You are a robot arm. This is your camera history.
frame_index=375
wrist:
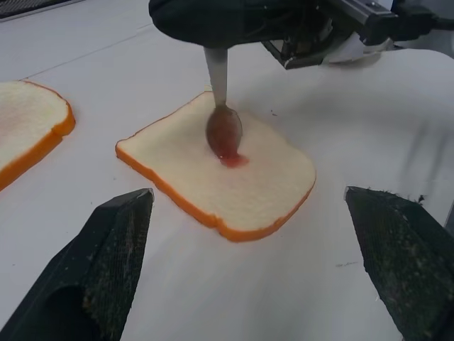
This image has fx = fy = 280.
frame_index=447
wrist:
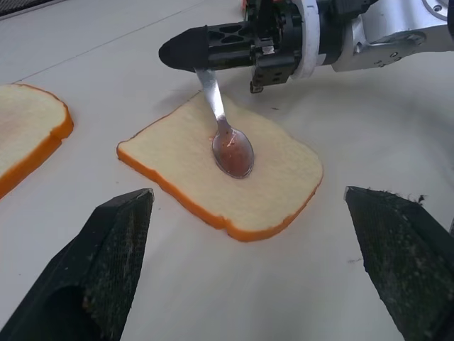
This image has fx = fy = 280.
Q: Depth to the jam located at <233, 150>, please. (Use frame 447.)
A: 9 inches
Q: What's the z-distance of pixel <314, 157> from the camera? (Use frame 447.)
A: 9 inches
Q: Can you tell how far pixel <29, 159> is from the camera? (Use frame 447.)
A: 9 inches
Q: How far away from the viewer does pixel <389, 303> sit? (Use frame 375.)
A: 3 inches
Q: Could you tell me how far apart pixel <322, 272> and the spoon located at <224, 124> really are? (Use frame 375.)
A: 5 inches
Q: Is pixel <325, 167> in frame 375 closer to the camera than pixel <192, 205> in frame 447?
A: No
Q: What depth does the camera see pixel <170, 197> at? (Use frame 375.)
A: 8 inches
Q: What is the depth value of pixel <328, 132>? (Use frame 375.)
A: 11 inches
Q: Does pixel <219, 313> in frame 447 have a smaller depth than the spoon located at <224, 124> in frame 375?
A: Yes
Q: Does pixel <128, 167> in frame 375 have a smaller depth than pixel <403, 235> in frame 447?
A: No
